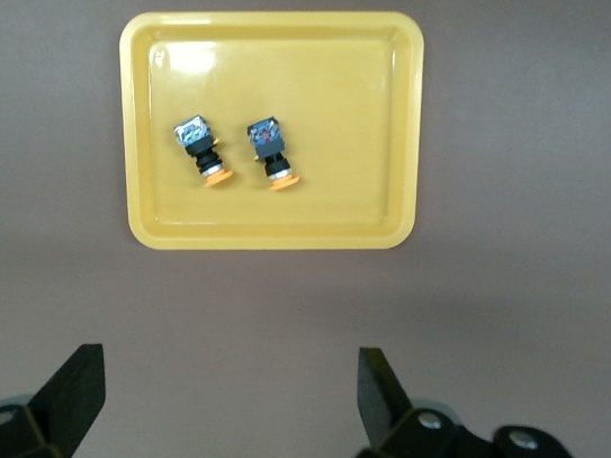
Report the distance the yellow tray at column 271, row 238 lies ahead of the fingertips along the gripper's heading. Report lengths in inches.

roughly 13.7 in

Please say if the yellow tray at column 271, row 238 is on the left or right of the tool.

right

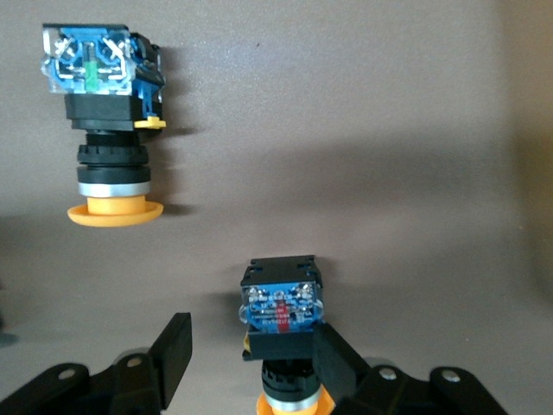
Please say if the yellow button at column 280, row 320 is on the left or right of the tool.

right

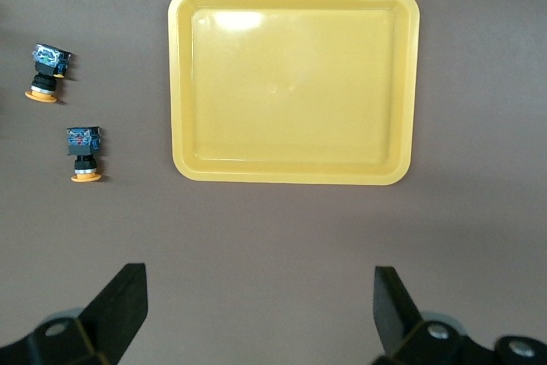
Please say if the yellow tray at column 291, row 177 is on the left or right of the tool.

right

